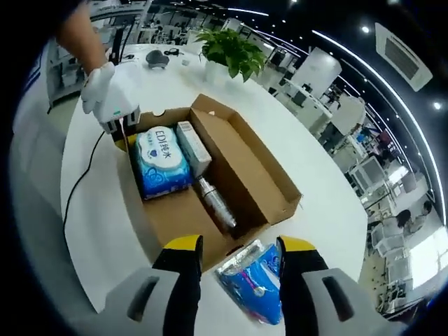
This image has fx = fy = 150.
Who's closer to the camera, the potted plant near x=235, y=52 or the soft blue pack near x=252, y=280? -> The soft blue pack
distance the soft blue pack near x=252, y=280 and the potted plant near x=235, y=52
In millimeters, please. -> 756 millimetres
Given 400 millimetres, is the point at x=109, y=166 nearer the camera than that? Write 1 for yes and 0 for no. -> 1
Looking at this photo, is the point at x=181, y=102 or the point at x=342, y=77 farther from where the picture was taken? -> The point at x=342, y=77
